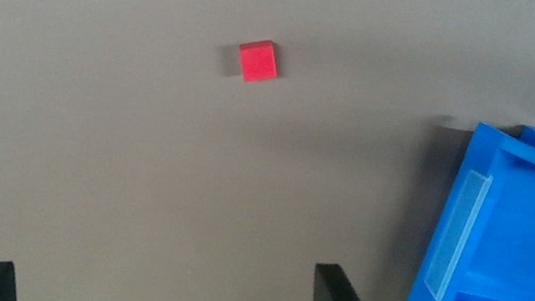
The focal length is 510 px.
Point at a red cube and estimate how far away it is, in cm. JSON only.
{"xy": [259, 66], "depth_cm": 54.6}
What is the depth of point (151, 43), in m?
0.563
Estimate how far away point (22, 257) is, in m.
0.650
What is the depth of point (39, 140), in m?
0.605
